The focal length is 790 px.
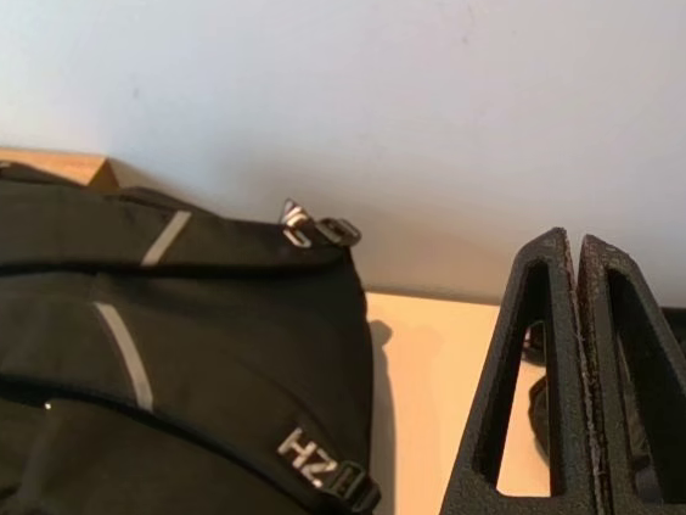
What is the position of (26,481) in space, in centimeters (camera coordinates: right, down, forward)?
(-17.9, 13.1, 50.1)

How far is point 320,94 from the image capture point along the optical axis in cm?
70.5

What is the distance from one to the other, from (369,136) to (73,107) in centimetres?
27.9

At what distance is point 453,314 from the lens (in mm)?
824

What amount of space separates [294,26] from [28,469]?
379 millimetres

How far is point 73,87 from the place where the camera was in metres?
0.779

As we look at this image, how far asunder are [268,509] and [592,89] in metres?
0.402

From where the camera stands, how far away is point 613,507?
80 millimetres

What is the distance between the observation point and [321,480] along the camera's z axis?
520 mm

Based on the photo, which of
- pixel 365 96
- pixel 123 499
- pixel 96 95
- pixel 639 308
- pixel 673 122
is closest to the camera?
pixel 639 308

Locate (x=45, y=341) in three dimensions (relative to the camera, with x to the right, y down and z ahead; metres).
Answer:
(-0.173, 0.051, 0.520)

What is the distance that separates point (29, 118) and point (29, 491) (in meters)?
0.435

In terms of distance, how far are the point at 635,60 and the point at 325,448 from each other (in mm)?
374

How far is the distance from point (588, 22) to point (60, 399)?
44.6 centimetres

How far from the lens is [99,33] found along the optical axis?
2.387ft

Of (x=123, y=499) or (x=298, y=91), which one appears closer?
(x=123, y=499)

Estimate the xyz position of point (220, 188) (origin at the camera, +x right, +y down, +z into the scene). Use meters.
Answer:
(-0.114, -0.068, 0.823)

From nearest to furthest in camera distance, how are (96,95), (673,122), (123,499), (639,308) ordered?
(639,308) < (123,499) < (673,122) < (96,95)

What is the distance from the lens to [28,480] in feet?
1.641

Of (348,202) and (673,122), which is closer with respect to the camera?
(673,122)

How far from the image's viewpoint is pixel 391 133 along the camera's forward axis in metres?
0.713

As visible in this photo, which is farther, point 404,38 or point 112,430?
point 404,38

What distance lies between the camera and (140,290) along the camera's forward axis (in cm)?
57.9
